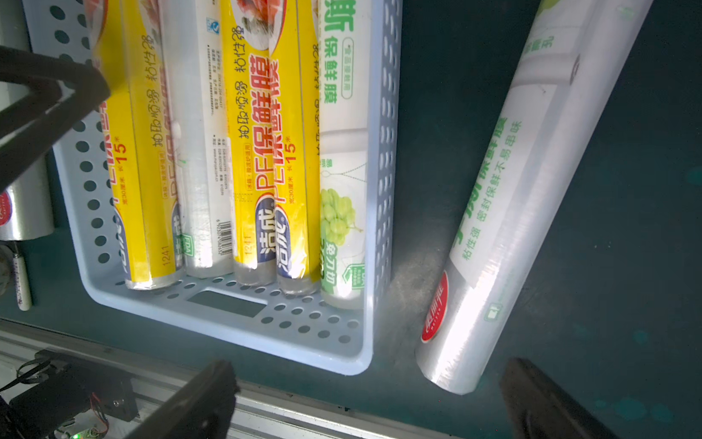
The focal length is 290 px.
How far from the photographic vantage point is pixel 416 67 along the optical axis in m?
0.203

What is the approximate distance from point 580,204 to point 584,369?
0.381 ft

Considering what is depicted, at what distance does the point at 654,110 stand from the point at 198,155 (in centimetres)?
30.5

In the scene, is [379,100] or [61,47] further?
[61,47]

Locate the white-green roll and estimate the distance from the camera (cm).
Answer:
[521, 188], 15.6 cm

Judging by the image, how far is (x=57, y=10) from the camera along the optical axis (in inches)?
8.18

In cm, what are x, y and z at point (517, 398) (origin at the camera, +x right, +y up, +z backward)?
(5.3, -5.3, -9.0)

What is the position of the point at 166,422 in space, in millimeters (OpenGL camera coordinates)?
(-44, -45, -69)

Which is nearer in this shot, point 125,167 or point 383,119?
point 383,119

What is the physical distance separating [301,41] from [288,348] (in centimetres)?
18.3

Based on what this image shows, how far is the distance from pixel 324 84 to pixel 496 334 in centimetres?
18.3

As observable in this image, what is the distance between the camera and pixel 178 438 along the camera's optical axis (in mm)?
72

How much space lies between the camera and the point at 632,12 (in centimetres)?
12.8

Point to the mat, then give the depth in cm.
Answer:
[698, 276], 17.2 cm

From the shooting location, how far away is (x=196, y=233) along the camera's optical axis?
239 millimetres

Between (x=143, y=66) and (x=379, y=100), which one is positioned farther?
(x=143, y=66)

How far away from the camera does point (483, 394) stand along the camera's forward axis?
237 mm

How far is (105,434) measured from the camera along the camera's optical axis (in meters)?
0.438

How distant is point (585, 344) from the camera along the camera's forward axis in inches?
7.97
